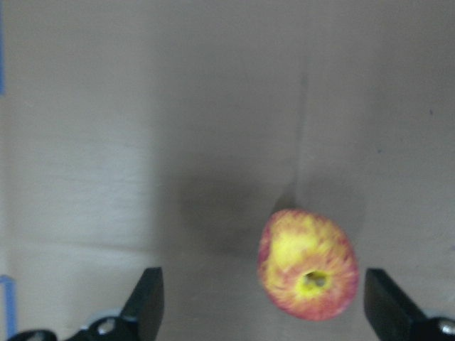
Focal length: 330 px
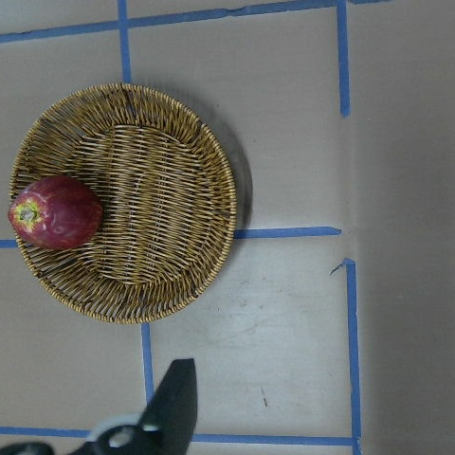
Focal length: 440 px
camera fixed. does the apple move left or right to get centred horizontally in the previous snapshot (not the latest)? left
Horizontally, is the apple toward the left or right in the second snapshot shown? left
